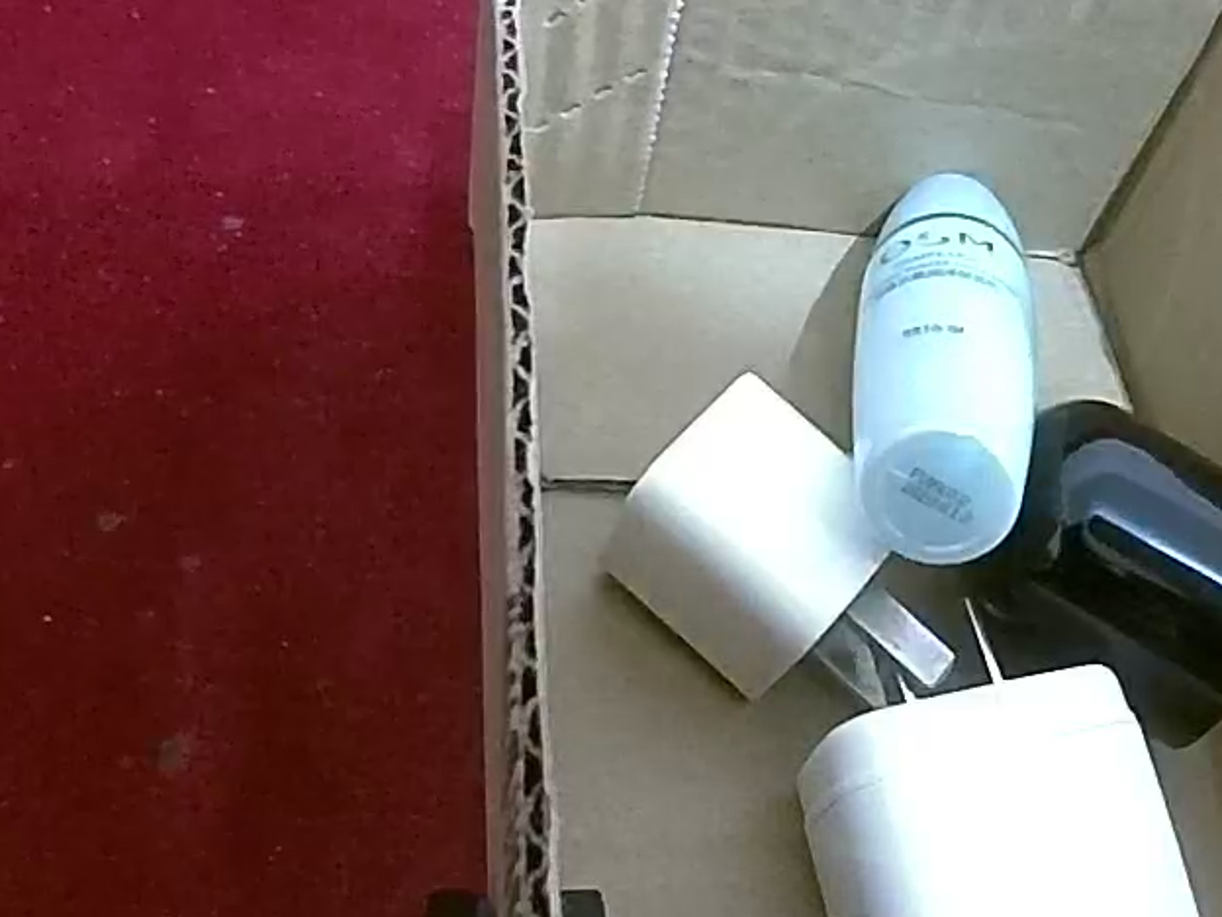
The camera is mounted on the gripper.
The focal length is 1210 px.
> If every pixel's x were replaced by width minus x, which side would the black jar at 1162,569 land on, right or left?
left
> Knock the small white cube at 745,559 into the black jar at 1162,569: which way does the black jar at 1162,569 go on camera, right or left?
right
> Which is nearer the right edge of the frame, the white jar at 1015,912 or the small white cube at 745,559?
the white jar
